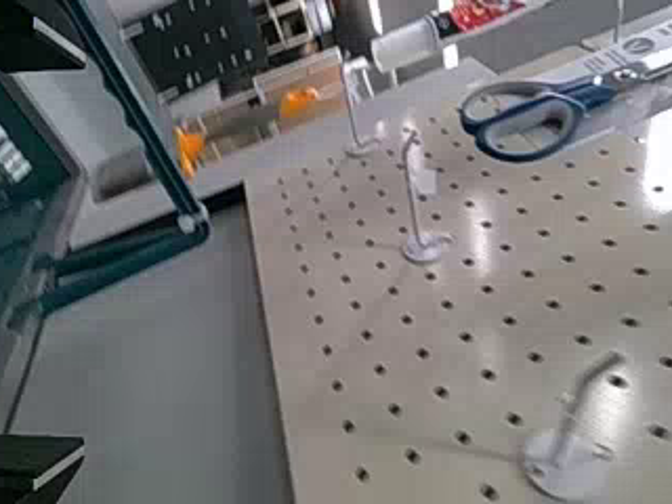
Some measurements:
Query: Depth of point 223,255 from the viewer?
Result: Its depth is about 18.5 in.
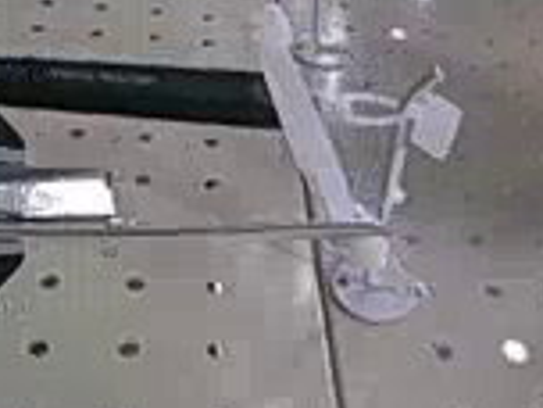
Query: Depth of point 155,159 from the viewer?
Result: Its depth is about 13.3 in.
